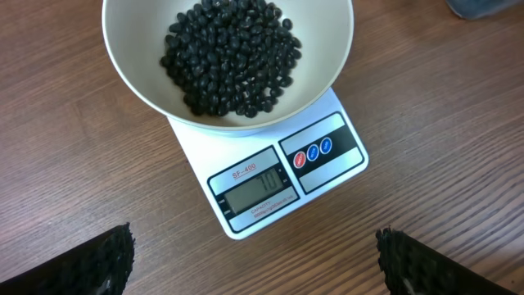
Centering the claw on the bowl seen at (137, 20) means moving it 0.095 metres to the left and 0.071 metres up.
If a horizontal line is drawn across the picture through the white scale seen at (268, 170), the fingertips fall below it.
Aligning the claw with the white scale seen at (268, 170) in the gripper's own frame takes 0.005 metres to the right and 0.053 metres down.
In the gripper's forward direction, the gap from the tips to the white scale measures 0.138 metres.
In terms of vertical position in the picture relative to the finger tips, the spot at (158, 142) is further up.
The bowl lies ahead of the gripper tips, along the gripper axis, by 0.152 metres.
